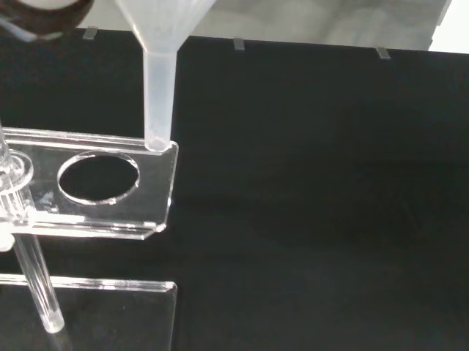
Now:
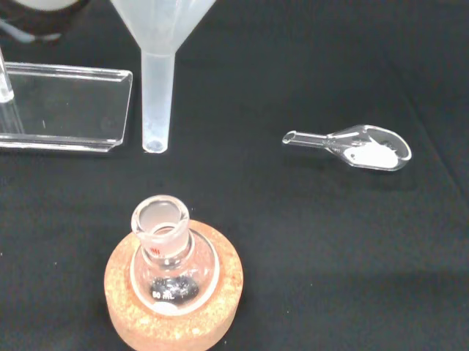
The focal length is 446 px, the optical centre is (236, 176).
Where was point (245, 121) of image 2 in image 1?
[289, 346]
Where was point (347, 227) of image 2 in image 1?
out of view
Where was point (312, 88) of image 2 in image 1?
[356, 294]
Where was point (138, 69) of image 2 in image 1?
[183, 272]
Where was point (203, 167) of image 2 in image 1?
out of view
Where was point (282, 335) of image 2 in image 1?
out of view
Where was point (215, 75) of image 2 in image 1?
[258, 278]
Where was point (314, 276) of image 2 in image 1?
out of view
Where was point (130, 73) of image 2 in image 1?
[173, 284]
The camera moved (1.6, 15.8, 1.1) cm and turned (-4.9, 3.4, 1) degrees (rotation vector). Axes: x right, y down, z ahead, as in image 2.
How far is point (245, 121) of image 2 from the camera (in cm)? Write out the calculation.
Match in image 1: (289, 346)
Lens distortion: small
Corrected for the turn = (289, 346) rotated by (4.9, -3.4, -1) degrees = (264, 302)
Disparity in y = 302 - 121 = 181 px
Pixels from centre = 302 - 176 = 126 px
Depth = (focal length * move down - pixels from centre * move ahead) / disparity = (446 * 15.8 - 126 * 1.1) / 181 = (7046.8 - 138.6) / 181 = 6908.2 / 181 = 38.2 cm
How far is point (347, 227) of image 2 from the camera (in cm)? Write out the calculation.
Match in image 1: out of view, so can't triangulate
Depth by eye: about 32.0 cm
